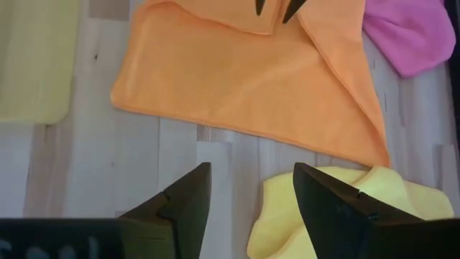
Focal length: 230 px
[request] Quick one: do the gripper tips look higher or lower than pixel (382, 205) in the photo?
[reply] higher
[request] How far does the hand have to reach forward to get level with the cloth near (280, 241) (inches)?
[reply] 4.6 inches
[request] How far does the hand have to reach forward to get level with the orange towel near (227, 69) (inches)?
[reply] 8.5 inches
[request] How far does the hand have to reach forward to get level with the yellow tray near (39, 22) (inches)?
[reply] 7.7 inches
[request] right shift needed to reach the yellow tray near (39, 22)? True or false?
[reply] false
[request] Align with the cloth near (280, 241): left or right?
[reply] right
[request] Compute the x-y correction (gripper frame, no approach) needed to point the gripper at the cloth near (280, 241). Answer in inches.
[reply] right 1.9 inches, down 6.5 inches
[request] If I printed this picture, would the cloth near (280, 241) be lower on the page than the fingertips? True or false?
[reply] true
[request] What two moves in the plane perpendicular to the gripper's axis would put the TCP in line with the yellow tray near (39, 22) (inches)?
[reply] left 9.1 inches, up 3.1 inches
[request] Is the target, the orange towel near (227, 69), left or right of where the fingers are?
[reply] left
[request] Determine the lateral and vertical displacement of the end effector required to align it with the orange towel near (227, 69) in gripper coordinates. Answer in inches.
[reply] left 0.7 inches, up 1.0 inches
